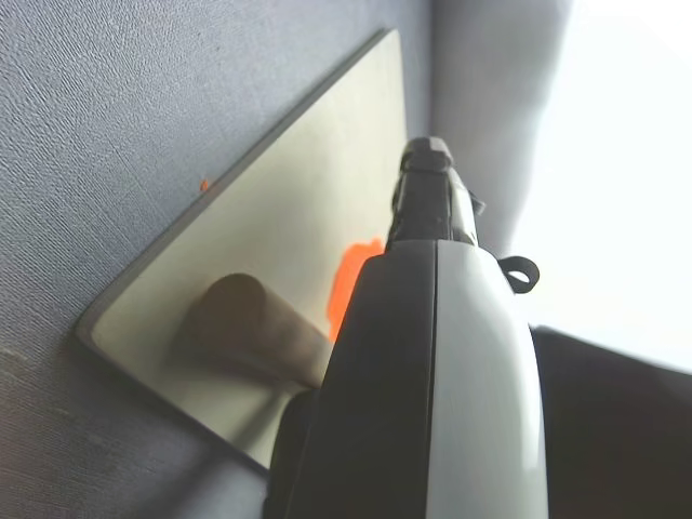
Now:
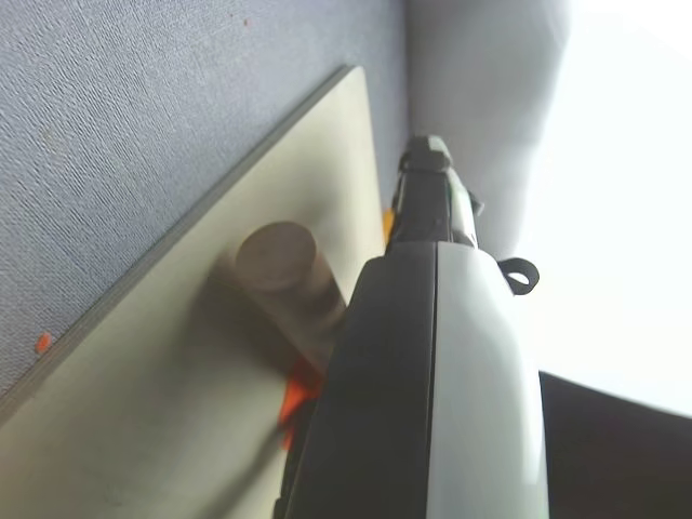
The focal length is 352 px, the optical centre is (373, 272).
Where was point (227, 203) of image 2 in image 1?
[306, 119]
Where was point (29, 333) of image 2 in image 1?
[200, 177]
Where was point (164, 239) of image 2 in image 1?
[268, 137]
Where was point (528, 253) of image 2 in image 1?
[535, 210]
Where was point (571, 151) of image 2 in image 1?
[573, 112]
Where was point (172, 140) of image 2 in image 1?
[276, 68]
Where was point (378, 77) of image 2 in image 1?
[408, 42]
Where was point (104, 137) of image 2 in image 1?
[243, 59]
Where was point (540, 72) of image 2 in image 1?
[546, 40]
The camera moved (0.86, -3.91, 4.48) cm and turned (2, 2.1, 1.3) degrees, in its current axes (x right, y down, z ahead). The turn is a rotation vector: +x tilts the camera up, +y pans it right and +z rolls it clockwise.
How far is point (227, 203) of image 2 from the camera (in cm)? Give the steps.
In image 1: (306, 119)
Lens distortion: small
With the camera's turn undone = (306, 119) rotated by (-2, -2.1, -1.3) degrees = (290, 134)
Shift in y = 134 - 203 = -69 px
Pixels from centre = 134 - 272 = -138 px
Depth = (focal length × move down - pixels from centre × move ahead) / shift = (352 × (-3.91) - (-138) × 4.48) / (-69) = (-1376.32 - (-618.24)) / (-69) = -758.08 / (-69) = 11.0 cm
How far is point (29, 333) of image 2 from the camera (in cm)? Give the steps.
In image 1: (200, 177)
Lens distortion: too large to triangulate
Depth by eye ≈ 7.0 cm
